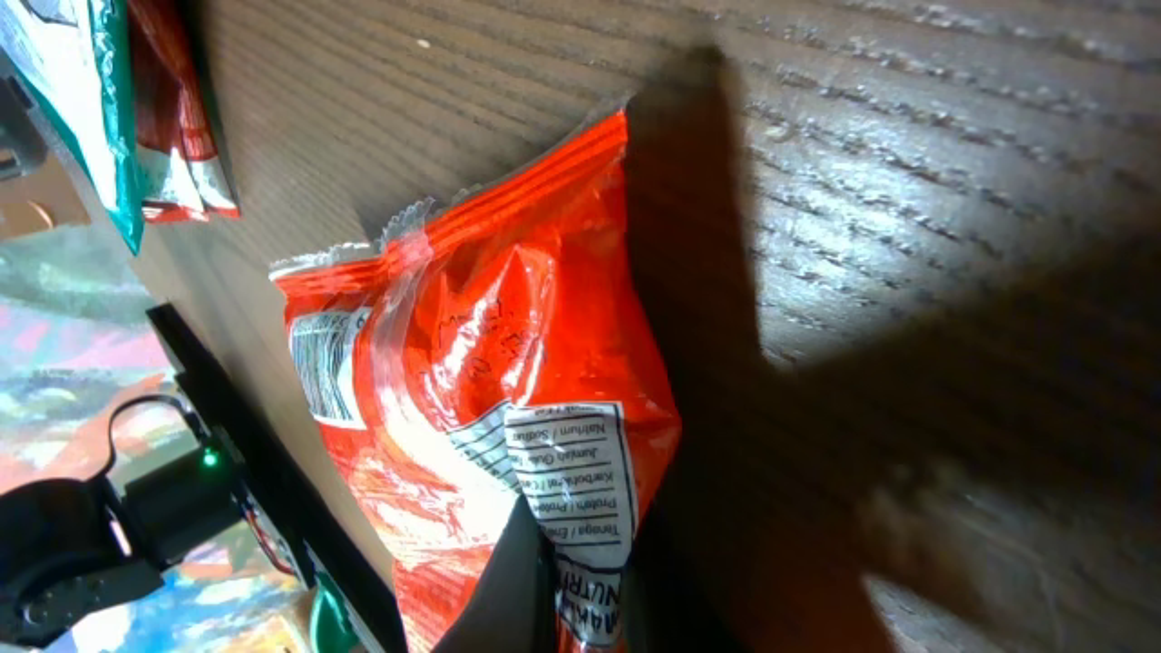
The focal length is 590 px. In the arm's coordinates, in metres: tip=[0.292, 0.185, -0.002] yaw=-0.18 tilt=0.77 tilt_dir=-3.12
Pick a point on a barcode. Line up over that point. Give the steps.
Barcode: at (323, 332)
Where the gripper would land: (634, 487)
Gap right in the image ≈ -0.064 m
Gap up in the image ≈ 0.014 m
Image right, in the arm's axes = (cos(yaw), sin(yaw)) = (cos(-0.18), sin(-0.18)) = (0.984, -0.179)
Image up, in the arm's axes = (-sin(yaw), cos(yaw)) = (0.179, 0.984)
Move = gap right * image right + gap up * image up = -0.064 * (0.984, -0.179) + 0.014 * (0.179, 0.984) = (-0.060, 0.025) m
Target = tip + move = (0.292, 0.185) + (-0.060, 0.025) = (0.232, 0.210) m
Distance to move = sqrt((-0.060)^2 + 0.025^2) = 0.065 m
Lined up before the move (within 0.02 m)? 0.065 >= 0.02, so no
